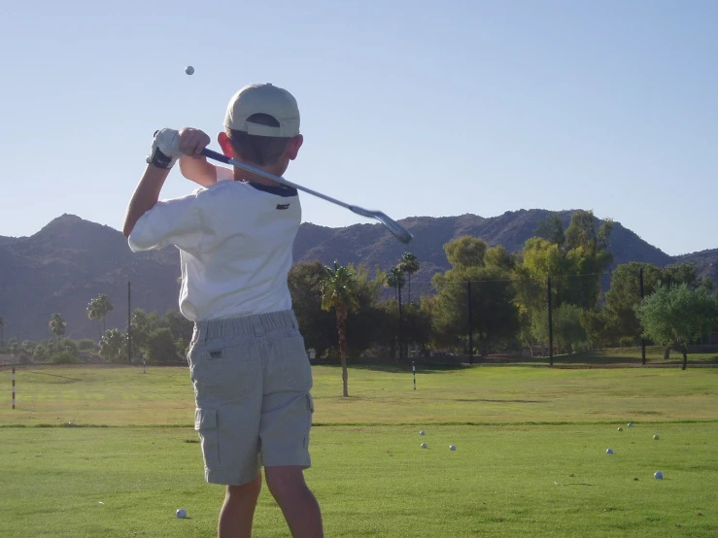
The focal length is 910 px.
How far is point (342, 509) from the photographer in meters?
6.69

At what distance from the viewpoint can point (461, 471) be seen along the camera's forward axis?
9.45m

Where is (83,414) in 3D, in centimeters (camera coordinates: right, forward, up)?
(-840, 2775, -442)

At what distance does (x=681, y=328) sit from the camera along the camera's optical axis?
64.4 meters

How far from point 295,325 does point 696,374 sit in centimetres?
5687

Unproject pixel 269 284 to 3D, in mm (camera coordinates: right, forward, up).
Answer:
(-400, 4078, -67)

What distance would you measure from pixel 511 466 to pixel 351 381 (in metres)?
54.8

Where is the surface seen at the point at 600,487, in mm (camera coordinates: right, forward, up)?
(2119, 7988, -1911)

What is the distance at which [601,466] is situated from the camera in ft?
32.1

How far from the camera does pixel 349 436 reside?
54.1 ft

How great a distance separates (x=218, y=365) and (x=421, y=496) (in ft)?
12.7

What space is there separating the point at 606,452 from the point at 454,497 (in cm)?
503

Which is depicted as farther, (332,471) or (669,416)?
(669,416)

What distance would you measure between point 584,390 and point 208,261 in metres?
45.1

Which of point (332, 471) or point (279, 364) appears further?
point (332, 471)

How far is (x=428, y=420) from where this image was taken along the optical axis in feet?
80.4

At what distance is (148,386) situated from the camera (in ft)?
178

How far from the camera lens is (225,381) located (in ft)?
12.8

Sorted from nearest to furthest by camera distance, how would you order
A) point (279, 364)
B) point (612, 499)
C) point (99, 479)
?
point (279, 364)
point (612, 499)
point (99, 479)

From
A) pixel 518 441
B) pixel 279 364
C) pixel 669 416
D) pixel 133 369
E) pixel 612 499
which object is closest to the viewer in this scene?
pixel 279 364

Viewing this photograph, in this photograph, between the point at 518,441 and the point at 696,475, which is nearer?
the point at 696,475

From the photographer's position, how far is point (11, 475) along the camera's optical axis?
8906mm

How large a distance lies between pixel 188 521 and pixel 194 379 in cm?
265
